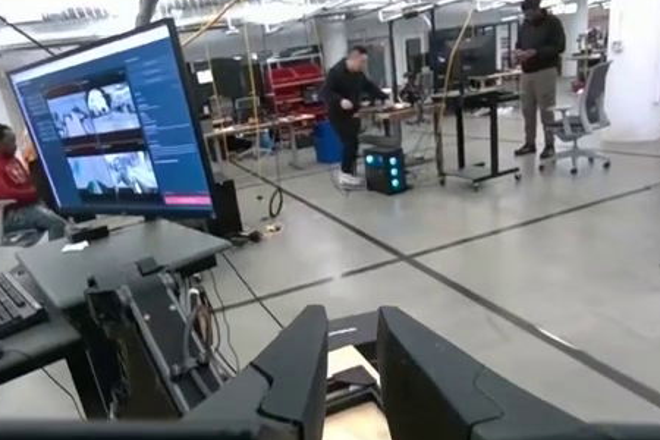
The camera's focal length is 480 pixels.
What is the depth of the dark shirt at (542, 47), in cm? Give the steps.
Physical size ≈ 47.5 cm
Opposite edges: (536, 22), (547, 67)
Apparent size = √((547 - 536)² + (67 - 22)²) = 46 px
Depth = focal length × physical size / apparent size = 480 × 47.5 / 46 = 495.7 cm
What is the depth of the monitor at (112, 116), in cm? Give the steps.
Physical size ≈ 40.8 cm
Opposite edges: (89, 46), (145, 214)
Apparent size = √((145 - 89)² + (214 - 46)²) = 177 px
Depth = focal length × physical size / apparent size = 480 × 40.8 / 177 = 110.6 cm
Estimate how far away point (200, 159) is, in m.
1.030
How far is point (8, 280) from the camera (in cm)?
135.5
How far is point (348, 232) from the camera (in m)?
4.327
